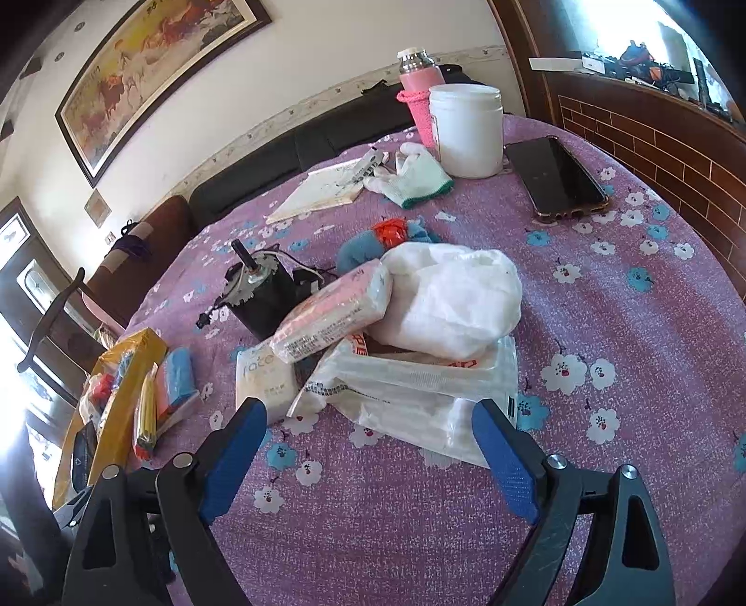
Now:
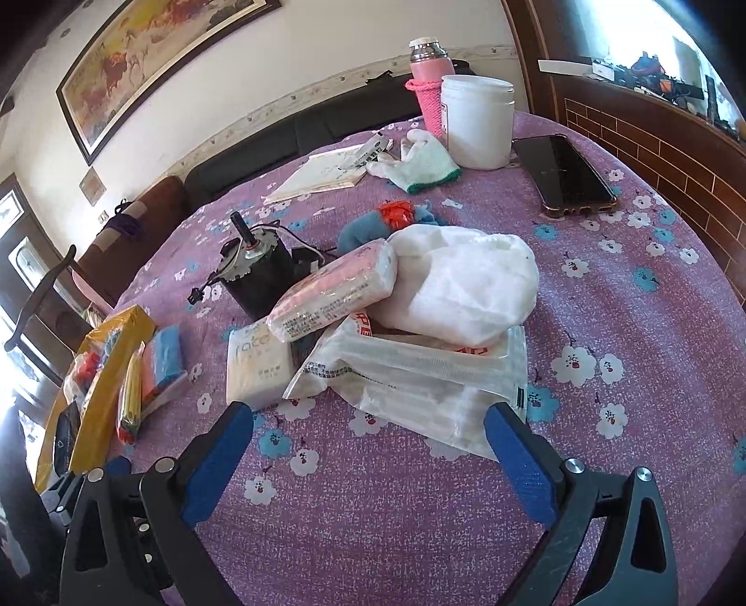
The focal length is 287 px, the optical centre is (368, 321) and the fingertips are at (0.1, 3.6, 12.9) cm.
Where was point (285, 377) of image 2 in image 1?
[289, 395]
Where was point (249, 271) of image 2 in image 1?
[252, 295]
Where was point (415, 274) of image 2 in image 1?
[408, 292]
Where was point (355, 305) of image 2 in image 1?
[349, 328]
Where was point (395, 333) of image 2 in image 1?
[390, 350]
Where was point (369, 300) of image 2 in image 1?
[362, 323]
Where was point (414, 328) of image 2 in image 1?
[406, 345]
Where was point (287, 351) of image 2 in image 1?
[290, 371]
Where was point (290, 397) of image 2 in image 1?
[293, 415]
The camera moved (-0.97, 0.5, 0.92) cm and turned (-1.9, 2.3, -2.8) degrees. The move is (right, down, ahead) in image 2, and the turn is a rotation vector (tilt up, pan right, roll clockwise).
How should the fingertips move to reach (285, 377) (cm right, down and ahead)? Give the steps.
In image 1: (289, 395)
Lens distortion: too large to triangulate
Depth by eye ~ 15.7 cm
Right of the camera ~ -4.8 cm
Down from the camera ~ 3.2 cm
Offset = (right, down, depth) - fingertips = (-4.8, 3.2, 15.7) - (0.1, 3.6, 12.9) = (-4.9, -0.4, 2.8) cm
Is that point where the fingertips would close? no
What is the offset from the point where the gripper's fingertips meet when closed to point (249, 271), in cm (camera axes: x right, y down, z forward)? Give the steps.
In image 1: (252, 295)
Lens distortion: small
Corrected for the turn = (252, 295) rotated by (1.9, -2.3, 2.8) degrees = (240, 279)
Disparity in x = 240 - 249 = -9 px, too small to triangulate
Depth by eye ~ 18.7 cm
Right of the camera ~ -8.4 cm
Down from the camera ~ -3.5 cm
Offset = (right, down, depth) - fingertips = (-8.4, -3.5, 18.7) - (0.1, 3.6, 12.9) = (-8.5, -7.1, 5.8) cm
Is that point where the fingertips would close? no
